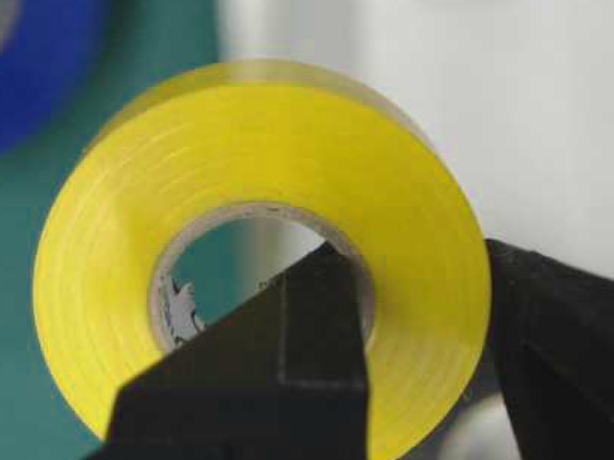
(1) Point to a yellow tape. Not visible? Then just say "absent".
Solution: (258, 243)
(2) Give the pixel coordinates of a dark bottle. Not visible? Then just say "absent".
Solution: absent
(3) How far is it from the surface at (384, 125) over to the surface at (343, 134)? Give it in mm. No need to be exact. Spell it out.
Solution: Six millimetres.
